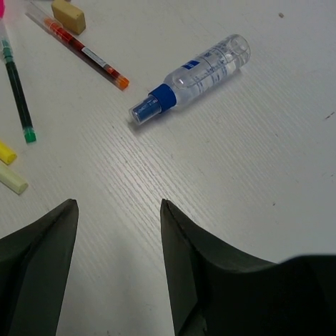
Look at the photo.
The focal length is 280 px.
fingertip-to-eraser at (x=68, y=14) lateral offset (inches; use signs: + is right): -2
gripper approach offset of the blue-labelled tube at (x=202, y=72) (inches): 6
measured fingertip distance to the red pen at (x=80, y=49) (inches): 8
